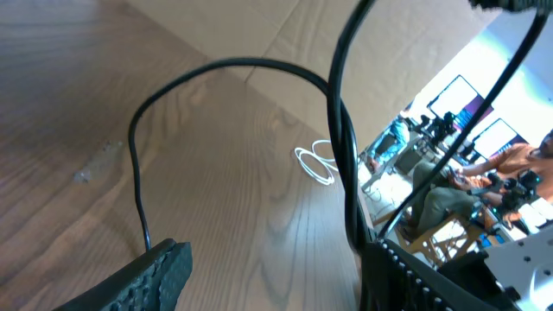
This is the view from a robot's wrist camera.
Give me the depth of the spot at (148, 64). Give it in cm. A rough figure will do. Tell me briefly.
From where the picture was taken, the spot at (148, 64) is about 54 cm away.
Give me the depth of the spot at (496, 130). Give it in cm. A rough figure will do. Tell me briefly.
From where the picture was taken, the spot at (496, 130) is about 274 cm away.
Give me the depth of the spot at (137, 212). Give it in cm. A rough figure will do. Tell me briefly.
From where the picture was taken, the spot at (137, 212) is about 30 cm away.
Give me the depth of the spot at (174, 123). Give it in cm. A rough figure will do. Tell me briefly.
From where the picture was taken, the spot at (174, 123) is about 45 cm away.
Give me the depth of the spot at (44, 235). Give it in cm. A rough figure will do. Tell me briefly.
From where the picture was taken, the spot at (44, 235) is about 23 cm away.
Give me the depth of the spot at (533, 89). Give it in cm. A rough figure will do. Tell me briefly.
From where the picture was taken, the spot at (533, 89) is about 282 cm away.
